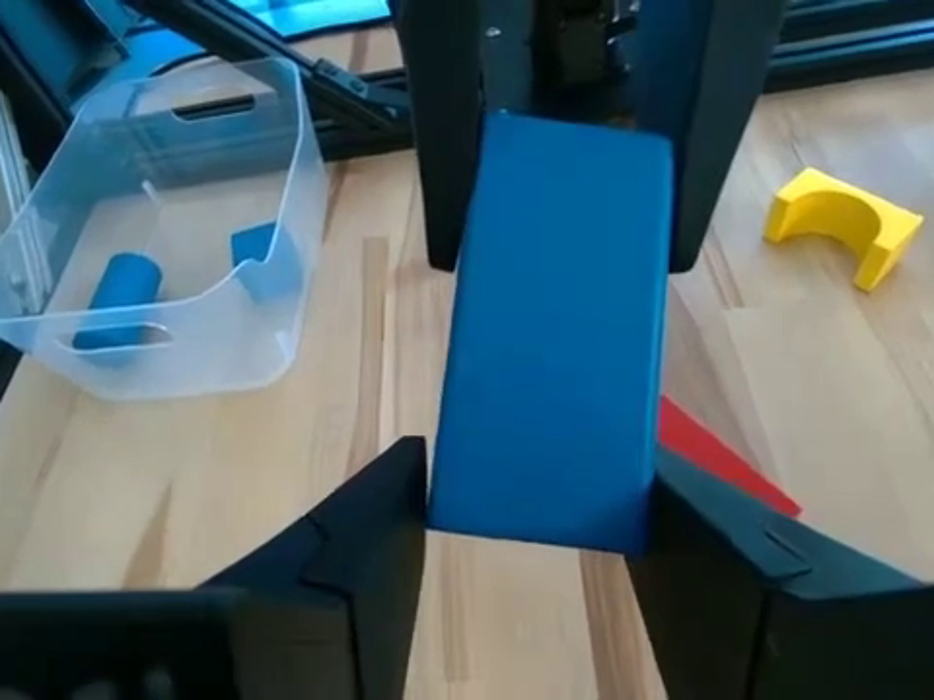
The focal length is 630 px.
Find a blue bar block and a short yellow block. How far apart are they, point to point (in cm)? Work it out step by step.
Blue bar block: at (543, 455), depth ≈ 8.6 cm
Short yellow block: at (826, 207), depth ≈ 32.1 cm
Offset in the image plane ≈ 19.5 cm
Depth offset = 32.1 - 8.6 = 23.5 cm
Straight-line distance = √(offset in the image plane² + depth offset²) = √(19.5² + 23.5²) = 30.5 cm
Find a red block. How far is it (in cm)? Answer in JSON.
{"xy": [687, 438], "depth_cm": 26.7}
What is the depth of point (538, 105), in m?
0.410
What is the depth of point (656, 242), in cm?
9.2
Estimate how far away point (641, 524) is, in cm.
8.6
